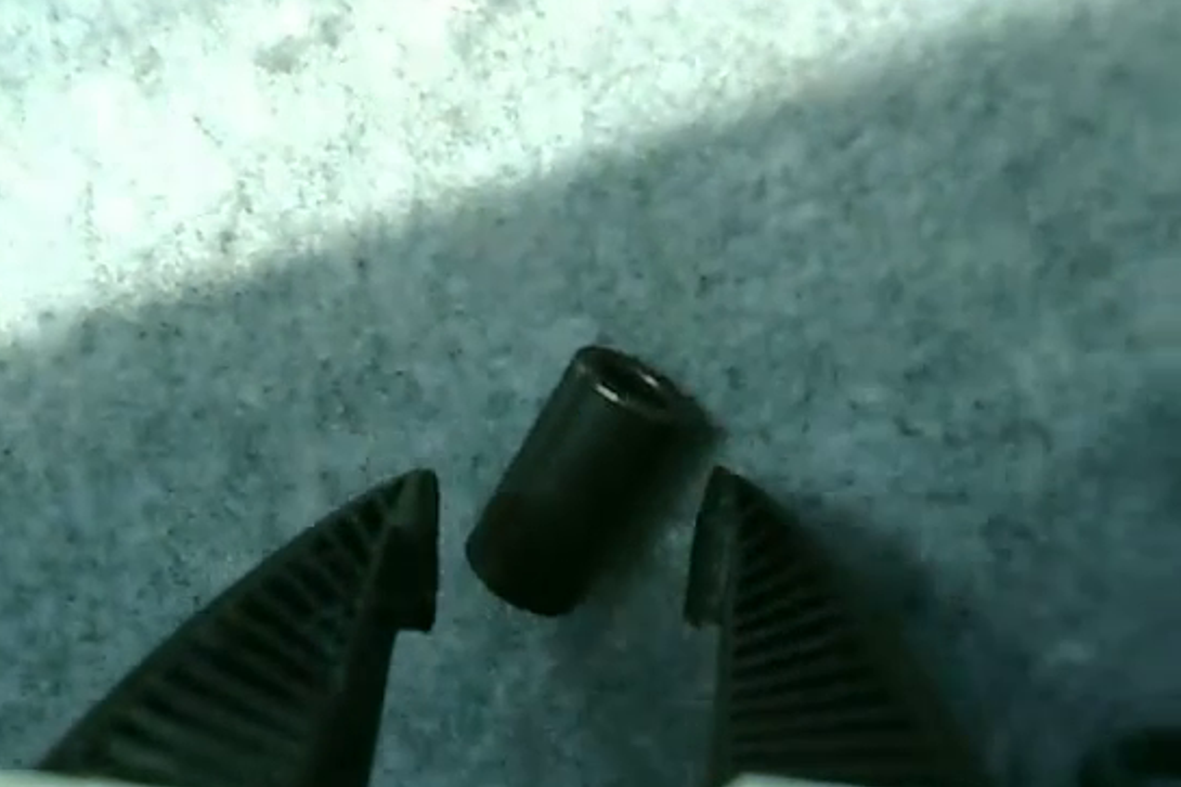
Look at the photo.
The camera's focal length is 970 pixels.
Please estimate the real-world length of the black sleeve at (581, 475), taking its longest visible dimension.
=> 37 mm
